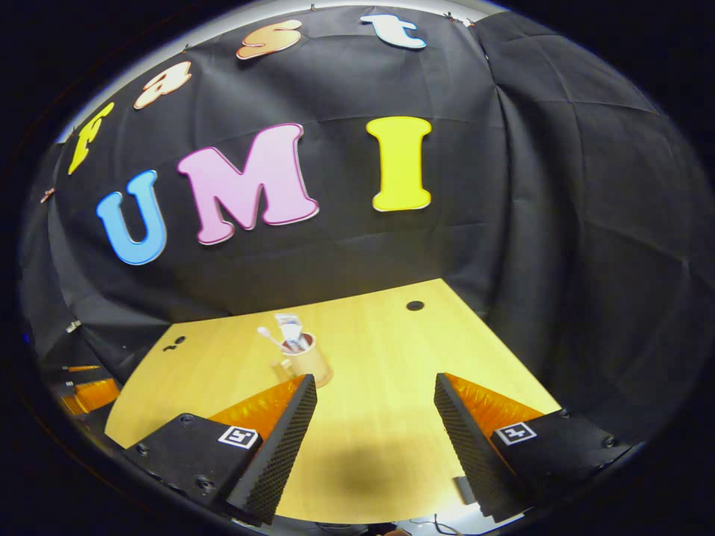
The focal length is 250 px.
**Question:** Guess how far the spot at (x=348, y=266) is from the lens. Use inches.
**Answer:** 28.7

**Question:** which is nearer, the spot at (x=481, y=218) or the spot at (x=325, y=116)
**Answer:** spot at (x=325, y=116)

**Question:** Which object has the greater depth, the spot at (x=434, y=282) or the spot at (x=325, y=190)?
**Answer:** spot at (x=434, y=282)

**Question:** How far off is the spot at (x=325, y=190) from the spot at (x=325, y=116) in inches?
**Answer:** 9.1

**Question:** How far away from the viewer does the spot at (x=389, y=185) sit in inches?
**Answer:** 24.0

